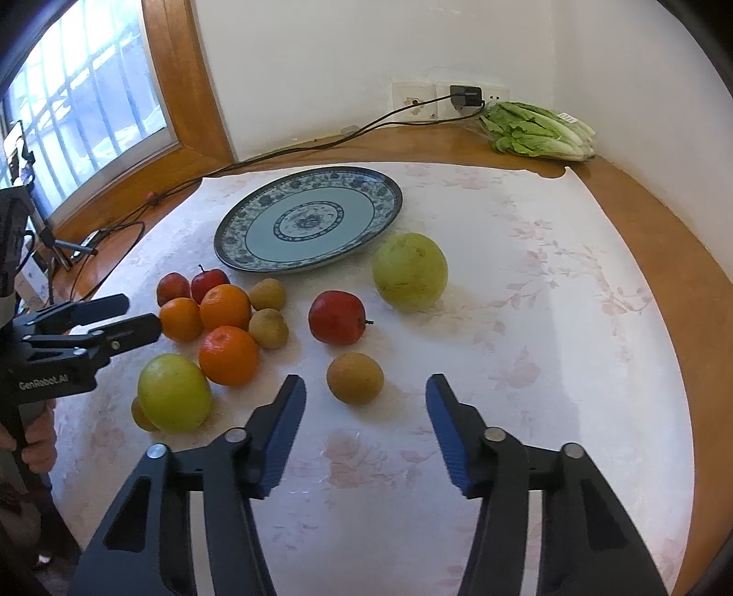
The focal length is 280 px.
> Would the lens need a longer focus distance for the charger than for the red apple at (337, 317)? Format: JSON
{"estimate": "yes"}
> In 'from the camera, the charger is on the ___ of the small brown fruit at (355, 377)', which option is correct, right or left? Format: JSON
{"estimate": "right"}
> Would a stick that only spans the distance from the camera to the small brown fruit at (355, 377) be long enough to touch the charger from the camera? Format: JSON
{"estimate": "no"}
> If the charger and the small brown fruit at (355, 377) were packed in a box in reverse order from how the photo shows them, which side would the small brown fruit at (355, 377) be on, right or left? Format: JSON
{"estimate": "right"}
